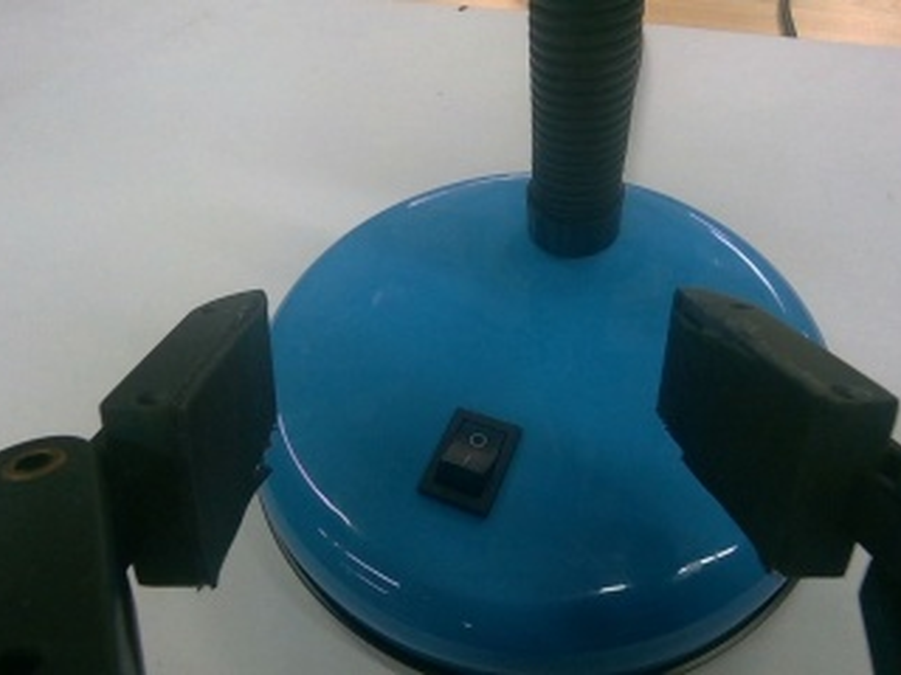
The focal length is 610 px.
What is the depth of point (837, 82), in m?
0.239
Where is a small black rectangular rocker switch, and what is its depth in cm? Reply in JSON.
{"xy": [471, 457], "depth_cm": 12.6}
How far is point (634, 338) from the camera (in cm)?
14.3
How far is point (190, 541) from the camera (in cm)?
7.0
